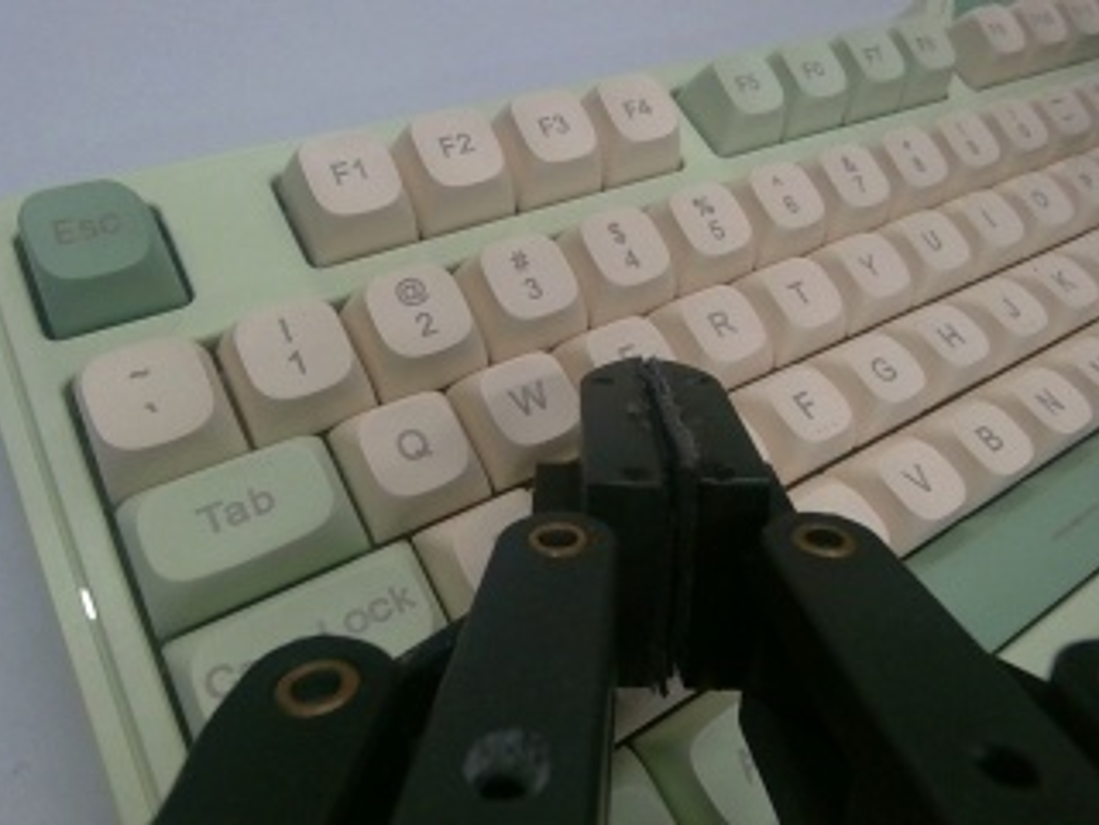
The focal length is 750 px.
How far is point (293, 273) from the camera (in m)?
0.117
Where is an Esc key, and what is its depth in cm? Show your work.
Position in the image: (97, 256)
Opposite edges: (81, 184), (117, 320)
Span in pixels = √((117 - 81)² + (320 - 184)²) = 141 px
Actual span ≈ 1.9 cm
Distance = focal length × actual span / span in pixels = 750 × 1.9 / 141 = 10.1 cm
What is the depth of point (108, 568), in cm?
9.1
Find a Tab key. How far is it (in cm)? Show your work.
Position in the image: (235, 510)
Opposite edges: (210, 470), (265, 592)
Span in pixels = √((265 - 210)² + (592 - 470)²) = 134 px
Actual span ≈ 1.7 cm
Distance = focal length × actual span / span in pixels = 750 × 1.7 / 134 = 9.5 cm
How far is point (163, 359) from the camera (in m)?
0.097
